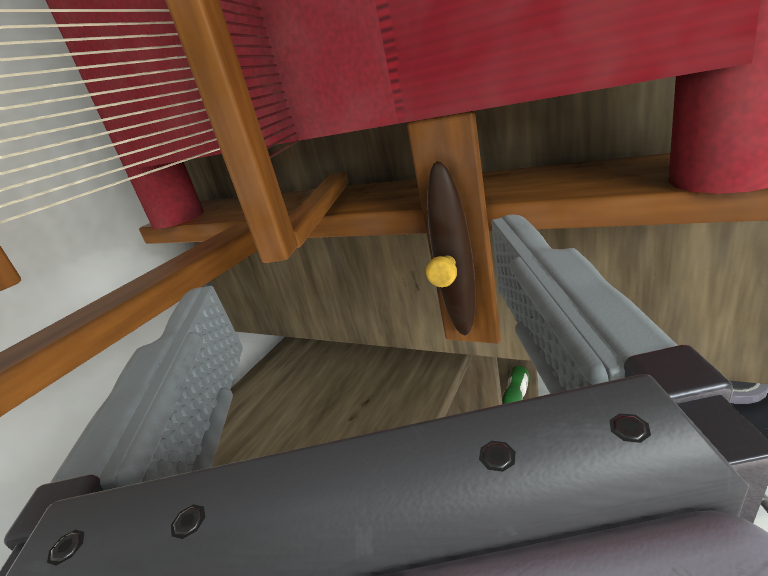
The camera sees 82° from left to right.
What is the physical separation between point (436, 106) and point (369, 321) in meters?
0.329

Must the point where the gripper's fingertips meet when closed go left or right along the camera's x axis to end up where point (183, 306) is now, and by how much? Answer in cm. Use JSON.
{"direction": "left", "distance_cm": 5.4}

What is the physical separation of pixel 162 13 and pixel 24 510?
0.401 m

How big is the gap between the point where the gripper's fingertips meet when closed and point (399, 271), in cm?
36.6

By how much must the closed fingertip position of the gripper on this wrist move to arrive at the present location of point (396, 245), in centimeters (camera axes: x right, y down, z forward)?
(2.3, -4.8, 34.9)

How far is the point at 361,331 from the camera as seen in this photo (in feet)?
1.949

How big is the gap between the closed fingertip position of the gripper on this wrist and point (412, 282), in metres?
0.367

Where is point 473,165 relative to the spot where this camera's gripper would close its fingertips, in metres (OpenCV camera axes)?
(0.071, -0.086, 0.156)

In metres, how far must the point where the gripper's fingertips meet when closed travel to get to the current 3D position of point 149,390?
0.072

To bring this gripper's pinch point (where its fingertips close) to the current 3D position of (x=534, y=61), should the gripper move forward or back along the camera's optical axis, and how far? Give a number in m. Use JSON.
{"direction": "forward", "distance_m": 0.110}

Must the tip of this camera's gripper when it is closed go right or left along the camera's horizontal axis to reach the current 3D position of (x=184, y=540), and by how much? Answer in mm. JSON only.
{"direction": "left", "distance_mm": 18}

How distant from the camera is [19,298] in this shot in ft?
1.575

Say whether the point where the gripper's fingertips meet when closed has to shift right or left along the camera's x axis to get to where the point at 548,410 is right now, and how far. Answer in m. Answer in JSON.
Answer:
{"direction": "right", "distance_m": 0.032}

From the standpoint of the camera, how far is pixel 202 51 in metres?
0.235

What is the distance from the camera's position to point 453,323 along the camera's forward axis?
0.364 meters

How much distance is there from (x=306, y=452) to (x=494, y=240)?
4.00 inches

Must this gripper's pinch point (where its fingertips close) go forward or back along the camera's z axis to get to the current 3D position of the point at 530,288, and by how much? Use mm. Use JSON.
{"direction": "back", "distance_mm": 44}

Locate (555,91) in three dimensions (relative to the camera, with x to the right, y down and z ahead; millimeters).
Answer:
(104, -119, 266)

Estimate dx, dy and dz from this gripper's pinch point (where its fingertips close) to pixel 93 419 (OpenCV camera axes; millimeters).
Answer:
(-57, 30, -54)

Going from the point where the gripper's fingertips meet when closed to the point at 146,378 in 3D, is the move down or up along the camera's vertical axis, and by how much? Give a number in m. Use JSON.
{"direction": "down", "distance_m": 0.023}
